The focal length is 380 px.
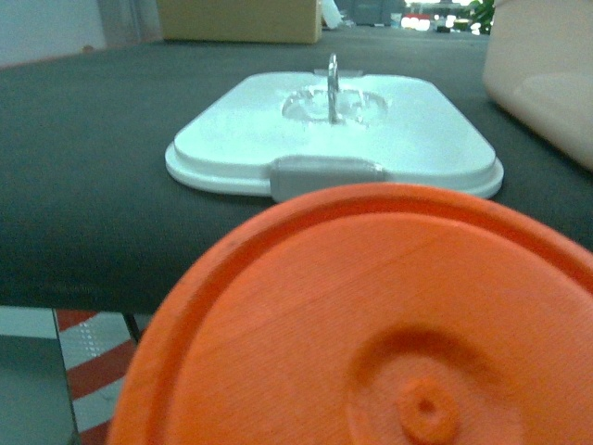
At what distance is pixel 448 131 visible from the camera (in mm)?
299

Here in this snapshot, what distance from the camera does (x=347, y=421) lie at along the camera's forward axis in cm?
6.0

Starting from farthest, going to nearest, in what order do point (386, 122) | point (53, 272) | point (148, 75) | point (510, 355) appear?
point (148, 75), point (386, 122), point (53, 272), point (510, 355)

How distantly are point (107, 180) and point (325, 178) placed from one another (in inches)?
5.97

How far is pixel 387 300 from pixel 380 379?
14mm

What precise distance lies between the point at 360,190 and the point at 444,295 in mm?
29

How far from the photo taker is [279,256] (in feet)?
0.25

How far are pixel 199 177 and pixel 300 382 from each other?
20.3cm

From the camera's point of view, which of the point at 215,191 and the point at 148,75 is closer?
the point at 215,191

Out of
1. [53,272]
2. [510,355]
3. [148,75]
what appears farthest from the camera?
[148,75]

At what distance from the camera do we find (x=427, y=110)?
0.35 meters

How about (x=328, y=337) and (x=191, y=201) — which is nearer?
(x=328, y=337)

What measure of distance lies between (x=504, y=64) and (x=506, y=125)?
0.06 metres

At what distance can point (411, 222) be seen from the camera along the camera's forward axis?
0.266 feet

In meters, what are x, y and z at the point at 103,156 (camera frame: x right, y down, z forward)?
(-0.158, -0.059, 0.291)

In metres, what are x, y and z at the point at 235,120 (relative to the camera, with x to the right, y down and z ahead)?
(-0.059, -0.096, 0.322)

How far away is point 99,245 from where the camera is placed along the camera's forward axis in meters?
0.22

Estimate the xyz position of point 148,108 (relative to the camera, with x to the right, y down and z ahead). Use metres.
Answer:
(-0.177, -0.139, 0.422)

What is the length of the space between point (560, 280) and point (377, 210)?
38 millimetres

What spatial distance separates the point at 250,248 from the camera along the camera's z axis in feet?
0.25

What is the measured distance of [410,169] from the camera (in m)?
0.23

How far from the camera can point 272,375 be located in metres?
0.06

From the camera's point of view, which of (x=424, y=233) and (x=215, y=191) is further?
(x=215, y=191)
